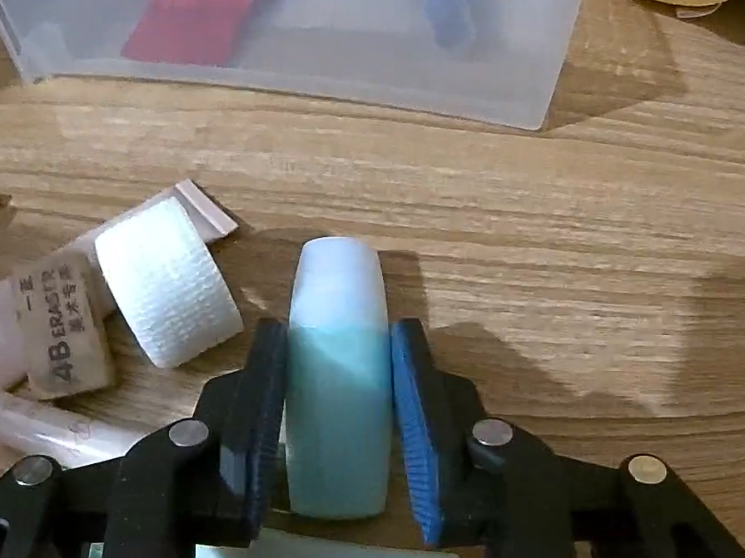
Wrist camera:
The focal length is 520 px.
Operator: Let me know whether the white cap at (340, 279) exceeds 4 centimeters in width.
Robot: no
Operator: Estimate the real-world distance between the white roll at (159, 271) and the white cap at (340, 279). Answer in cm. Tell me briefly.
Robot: approx 4.4 centimeters
